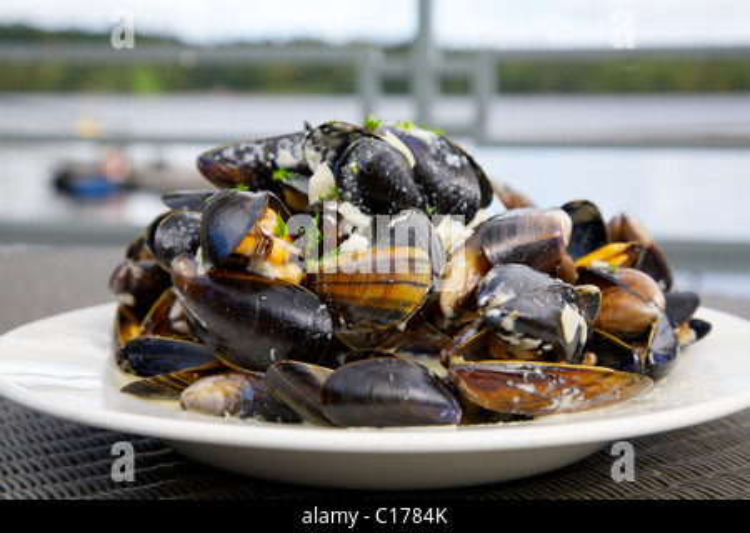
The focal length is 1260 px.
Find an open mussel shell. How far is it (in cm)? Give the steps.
Location: (544, 387)
Endpoints: (452, 382), (649, 388)
Apparent size = √((649 − 452)² + (388 − 382)²) = 197 px
True size ≈ 5.9 cm
Depth = focal length × true size / apparent size = 1260 × 5.9 / 197 = 37.7 cm
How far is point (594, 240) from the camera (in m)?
0.49
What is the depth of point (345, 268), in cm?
40.1
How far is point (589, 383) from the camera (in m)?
0.38
